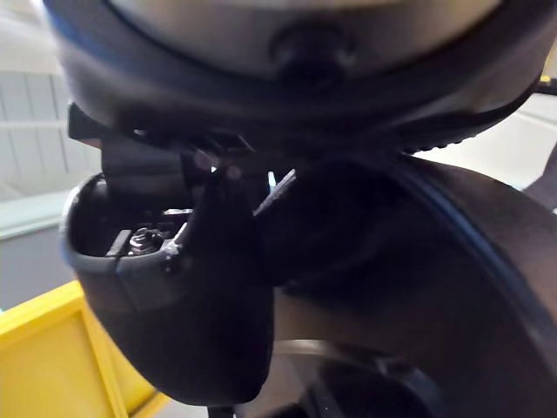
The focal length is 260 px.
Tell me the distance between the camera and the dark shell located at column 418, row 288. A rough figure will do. 10 centimeters
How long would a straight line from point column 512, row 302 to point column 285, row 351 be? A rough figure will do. 8 centimeters
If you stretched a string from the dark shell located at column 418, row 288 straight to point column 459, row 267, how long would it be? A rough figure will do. 2 centimeters
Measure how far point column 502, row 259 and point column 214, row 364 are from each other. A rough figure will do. 9 centimeters
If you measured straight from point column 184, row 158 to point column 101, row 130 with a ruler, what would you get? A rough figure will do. 2 centimeters
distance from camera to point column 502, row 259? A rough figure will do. 7 centimeters
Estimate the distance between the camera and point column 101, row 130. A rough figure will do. 7 centimeters
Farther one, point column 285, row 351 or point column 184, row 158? point column 285, row 351
